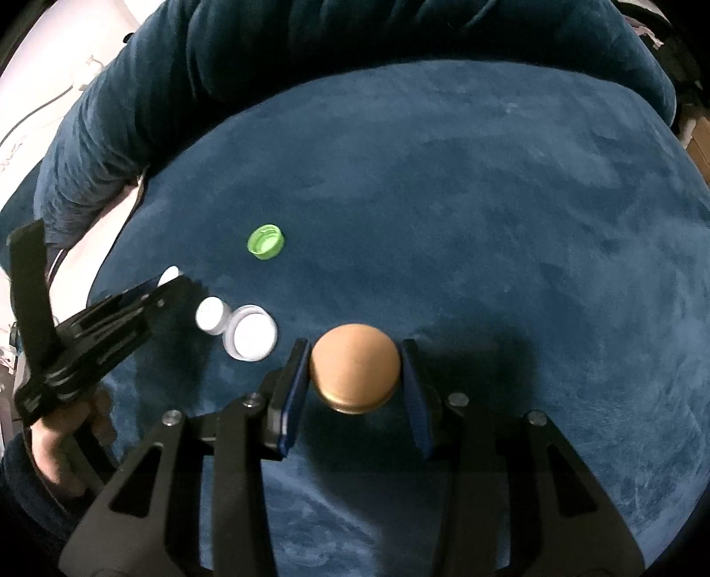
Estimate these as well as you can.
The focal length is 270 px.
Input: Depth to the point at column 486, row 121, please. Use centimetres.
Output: 22.1 cm.
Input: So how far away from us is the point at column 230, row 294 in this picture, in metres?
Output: That's 0.212 m.
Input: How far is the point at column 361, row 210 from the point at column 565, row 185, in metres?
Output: That's roughly 0.183 m.
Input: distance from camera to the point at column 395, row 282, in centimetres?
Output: About 17.7 cm from the camera.
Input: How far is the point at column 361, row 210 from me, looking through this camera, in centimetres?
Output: Somewhere near 21.4 cm.
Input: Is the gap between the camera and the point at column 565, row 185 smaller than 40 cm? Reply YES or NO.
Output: YES
